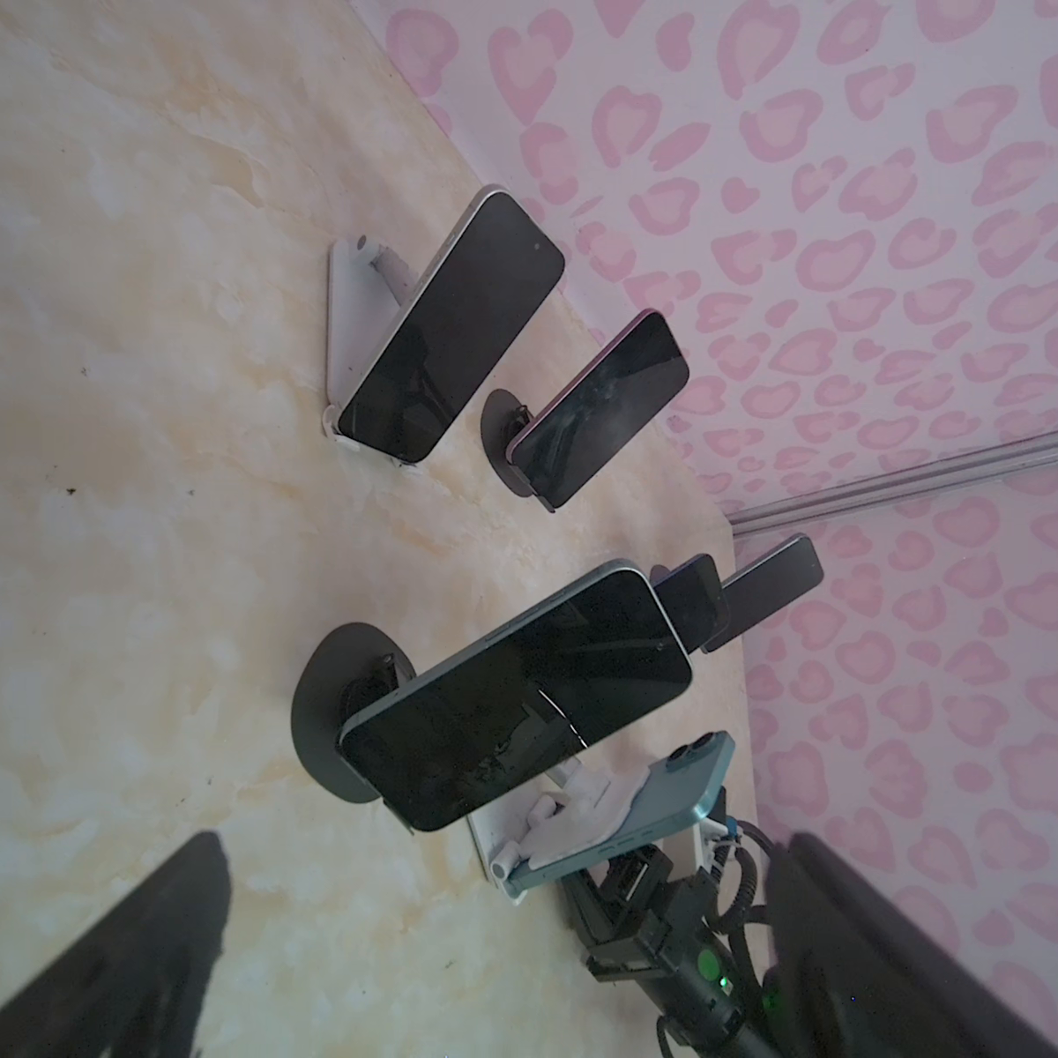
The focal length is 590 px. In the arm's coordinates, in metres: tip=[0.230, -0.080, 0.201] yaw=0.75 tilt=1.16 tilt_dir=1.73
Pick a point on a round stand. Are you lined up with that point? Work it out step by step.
Round stand: at (346, 659)
Where the gripper would land if it went straight down: (40, 834)
Offset right in the image ~ 0.120 m
Offset up in the image ~ 0.074 m
Image right, in the arm's axes = (cos(yaw), sin(yaw)) = (cos(0.75), sin(0.75)) = (0.732, 0.682)
Image up, in the arm's axes = (-sin(yaw), cos(yaw)) = (-0.682, 0.732)
Move = offset right * image right + offset up * image up = 0.120 * (0.732, 0.682) + 0.074 * (-0.682, 0.732) = (0.037, 0.136) m
Target = tip + move = (0.230, -0.080) + (0.037, 0.136) = (0.267, 0.056) m
Length of the move = sqrt(0.037**2 + 0.136**2) = 0.141 m
Lined up (within 0.02 m)? 0.141 >= 0.02, so no
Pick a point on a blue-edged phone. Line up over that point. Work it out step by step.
Blue-edged phone: at (681, 787)
Where the gripper would land if it went straight down: (40, 834)
Offset right in the image ~ 0.239 m
Offset up in the image ~ 0.013 m
Image right, in the arm's axes = (cos(yaw), sin(yaw)) = (cos(0.75), sin(0.75)) = (0.732, 0.682)
Image up, in the arm's axes = (-sin(yaw), cos(yaw)) = (-0.682, 0.732)
Move = offset right * image right + offset up * image up = 0.239 * (0.732, 0.682) + 0.013 * (-0.682, 0.732) = (0.166, 0.173) m
Target = tip + move = (0.230, -0.080) + (0.166, 0.173) = (0.396, 0.093) m
Length of the move = sqrt(0.166**2 + 0.173**2) = 0.240 m
Lined up before the move (within 0.02 m)? 0.240 >= 0.02, so no
